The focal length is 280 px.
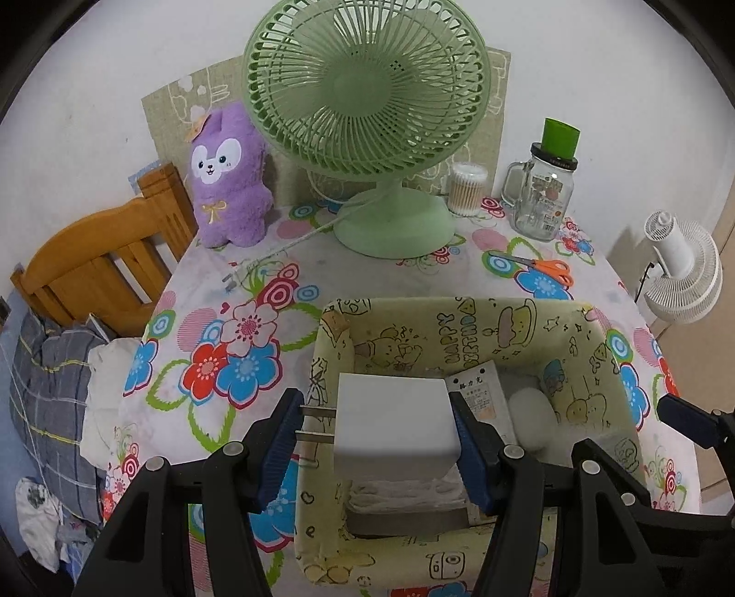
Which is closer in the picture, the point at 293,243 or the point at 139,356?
the point at 139,356

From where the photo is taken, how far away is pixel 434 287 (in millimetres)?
313

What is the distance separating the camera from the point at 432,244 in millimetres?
353

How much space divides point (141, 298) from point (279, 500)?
2.291ft

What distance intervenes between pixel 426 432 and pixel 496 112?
485 millimetres

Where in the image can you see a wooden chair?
(97,271)

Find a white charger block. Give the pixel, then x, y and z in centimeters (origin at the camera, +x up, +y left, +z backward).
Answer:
[395,425], at (-3.6, -0.9, -9.4)

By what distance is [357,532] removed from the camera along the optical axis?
16.0 centimetres

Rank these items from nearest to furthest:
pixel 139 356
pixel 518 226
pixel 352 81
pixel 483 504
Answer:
pixel 483 504, pixel 352 81, pixel 139 356, pixel 518 226

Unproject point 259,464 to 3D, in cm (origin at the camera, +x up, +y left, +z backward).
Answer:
(-3.9, 3.1, -6.7)

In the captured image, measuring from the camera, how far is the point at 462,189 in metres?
0.375

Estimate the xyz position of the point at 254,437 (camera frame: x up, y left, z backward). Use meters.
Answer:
(-0.037, 0.037, -0.078)

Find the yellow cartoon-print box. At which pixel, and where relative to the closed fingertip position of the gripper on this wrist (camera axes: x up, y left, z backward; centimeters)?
(460, 321), offset (3.5, -5.8, -4.8)

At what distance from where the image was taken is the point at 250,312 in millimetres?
304

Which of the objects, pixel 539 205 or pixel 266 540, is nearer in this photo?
pixel 266 540

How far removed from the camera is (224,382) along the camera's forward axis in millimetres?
250

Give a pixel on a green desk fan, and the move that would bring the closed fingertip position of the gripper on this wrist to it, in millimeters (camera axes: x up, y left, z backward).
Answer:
(368, 115), offset (195, 2, -47)

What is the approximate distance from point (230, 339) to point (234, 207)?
0.188 m

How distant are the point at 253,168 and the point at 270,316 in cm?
21.4

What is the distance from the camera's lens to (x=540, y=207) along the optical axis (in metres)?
0.326

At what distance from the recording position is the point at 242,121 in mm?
291
